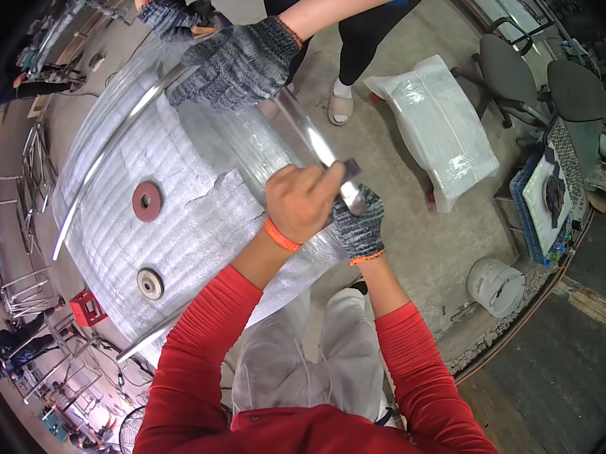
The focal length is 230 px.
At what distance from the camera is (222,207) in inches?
15.74

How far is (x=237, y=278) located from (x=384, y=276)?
0.212 m

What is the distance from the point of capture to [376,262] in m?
0.336

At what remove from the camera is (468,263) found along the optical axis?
3.979ft

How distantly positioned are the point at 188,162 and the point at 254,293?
249 millimetres

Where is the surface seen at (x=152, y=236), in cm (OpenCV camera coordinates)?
(-31.7, 1.6, 41.8)

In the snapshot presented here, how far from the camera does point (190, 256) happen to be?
413 mm

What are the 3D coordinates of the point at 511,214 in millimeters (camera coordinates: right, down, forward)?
(1306, -101, 1023)

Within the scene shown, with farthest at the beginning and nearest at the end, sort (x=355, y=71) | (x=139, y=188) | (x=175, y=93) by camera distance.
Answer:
1. (x=355, y=71)
2. (x=139, y=188)
3. (x=175, y=93)

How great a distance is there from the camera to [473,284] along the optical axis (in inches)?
44.38

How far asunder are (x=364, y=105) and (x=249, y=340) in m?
1.158

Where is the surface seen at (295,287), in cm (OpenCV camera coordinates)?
(-1.4, 11.4, 43.3)

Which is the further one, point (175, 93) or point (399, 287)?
point (399, 287)

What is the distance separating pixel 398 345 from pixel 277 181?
0.287 metres

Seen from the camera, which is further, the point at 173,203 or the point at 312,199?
the point at 173,203

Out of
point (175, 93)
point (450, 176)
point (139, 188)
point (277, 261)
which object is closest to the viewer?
point (175, 93)

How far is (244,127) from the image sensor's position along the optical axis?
37.2 centimetres

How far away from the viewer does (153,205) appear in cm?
39.4

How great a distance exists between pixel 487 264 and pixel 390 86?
113.4 centimetres

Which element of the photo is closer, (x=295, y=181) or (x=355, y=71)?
(x=295, y=181)

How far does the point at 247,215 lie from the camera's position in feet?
1.288

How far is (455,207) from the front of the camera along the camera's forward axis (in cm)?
112.6

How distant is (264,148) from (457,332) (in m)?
1.638
